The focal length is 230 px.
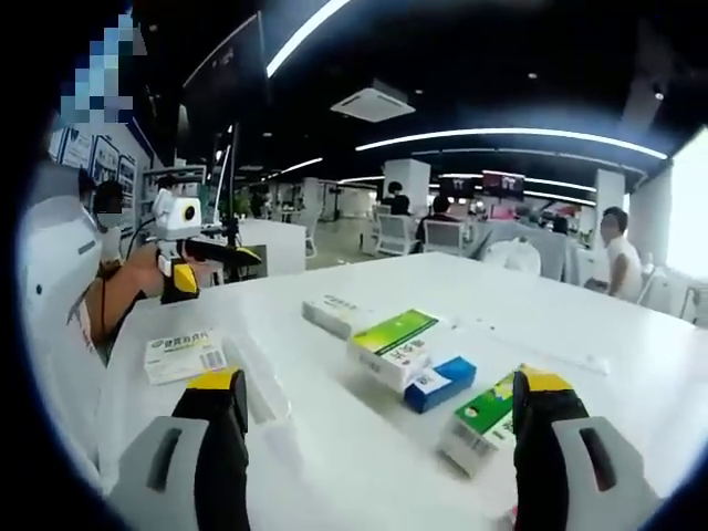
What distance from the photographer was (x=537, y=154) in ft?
11.63

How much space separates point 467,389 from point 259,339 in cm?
29.5

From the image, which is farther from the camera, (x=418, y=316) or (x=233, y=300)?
(x=233, y=300)

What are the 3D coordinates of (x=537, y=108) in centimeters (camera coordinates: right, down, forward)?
(223.4, -224.0, 209.0)

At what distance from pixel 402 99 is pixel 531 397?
3.53 metres

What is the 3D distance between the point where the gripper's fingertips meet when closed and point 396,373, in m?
0.08

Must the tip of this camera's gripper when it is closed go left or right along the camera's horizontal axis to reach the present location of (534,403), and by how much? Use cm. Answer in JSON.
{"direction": "right", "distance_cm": 4.9}

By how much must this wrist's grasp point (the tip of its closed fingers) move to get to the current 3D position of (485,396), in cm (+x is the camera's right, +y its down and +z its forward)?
(7.9, 5.0, 3.3)

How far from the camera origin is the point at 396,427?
185 millimetres

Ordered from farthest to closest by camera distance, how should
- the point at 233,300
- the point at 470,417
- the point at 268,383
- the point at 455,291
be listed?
the point at 455,291, the point at 233,300, the point at 268,383, the point at 470,417

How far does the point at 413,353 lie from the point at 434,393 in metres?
0.05

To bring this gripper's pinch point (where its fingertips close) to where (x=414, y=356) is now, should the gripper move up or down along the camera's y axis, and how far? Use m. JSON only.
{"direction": "down", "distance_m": 0.026}

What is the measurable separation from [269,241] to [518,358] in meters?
1.98

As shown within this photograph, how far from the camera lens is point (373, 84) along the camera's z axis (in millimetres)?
2258

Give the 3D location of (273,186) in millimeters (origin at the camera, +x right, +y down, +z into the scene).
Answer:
(-2264, -1866, 4634)

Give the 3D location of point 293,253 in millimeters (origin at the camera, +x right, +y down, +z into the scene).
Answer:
(-754, -152, 2067)

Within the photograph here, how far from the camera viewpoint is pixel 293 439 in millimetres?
159

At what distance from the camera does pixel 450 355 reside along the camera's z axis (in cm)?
25.2

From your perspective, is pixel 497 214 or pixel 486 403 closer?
pixel 486 403

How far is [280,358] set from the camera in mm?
275

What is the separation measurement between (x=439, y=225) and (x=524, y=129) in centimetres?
250.5

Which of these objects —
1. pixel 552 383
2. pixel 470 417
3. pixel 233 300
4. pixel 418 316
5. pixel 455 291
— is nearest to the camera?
pixel 552 383

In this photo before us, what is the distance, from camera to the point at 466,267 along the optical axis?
848mm

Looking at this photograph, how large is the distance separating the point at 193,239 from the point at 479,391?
18.35 inches

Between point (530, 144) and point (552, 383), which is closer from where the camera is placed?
point (552, 383)

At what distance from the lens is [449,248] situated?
2482mm

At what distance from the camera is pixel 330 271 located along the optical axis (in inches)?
27.14
